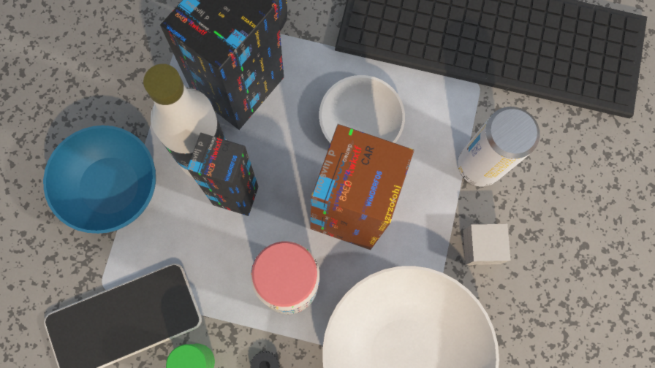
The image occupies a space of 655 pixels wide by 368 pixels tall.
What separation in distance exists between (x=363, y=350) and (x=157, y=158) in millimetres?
316

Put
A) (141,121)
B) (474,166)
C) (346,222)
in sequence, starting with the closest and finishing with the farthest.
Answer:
(346,222)
(474,166)
(141,121)

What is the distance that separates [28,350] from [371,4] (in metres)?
0.548

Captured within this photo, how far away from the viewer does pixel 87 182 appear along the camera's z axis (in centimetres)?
76.4

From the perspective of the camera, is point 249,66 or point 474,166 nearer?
point 249,66

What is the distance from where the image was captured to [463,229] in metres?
0.769

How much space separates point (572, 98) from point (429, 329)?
31.7 centimetres

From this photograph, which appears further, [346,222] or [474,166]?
[474,166]

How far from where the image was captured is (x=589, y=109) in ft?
2.632

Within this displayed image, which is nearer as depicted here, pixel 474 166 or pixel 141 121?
pixel 474 166

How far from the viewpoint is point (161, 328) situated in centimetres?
72.8

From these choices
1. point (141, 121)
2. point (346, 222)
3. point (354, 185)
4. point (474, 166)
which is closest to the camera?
point (354, 185)

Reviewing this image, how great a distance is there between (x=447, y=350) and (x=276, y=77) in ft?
1.176

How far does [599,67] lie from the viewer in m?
0.799

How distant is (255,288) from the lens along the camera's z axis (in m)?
0.611

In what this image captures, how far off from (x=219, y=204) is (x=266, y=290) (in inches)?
6.63

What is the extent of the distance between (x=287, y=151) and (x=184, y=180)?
0.122 m

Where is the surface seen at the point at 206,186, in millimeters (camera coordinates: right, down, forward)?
(-117, 2, 657)

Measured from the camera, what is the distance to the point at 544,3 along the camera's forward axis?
0.815m

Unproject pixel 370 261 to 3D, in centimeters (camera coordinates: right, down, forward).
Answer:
(4.9, 8.6, 75.8)

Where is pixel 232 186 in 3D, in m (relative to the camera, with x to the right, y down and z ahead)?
(-0.087, 0.002, 0.615)

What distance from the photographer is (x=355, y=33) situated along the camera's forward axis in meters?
0.800

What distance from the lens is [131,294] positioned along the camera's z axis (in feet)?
2.410
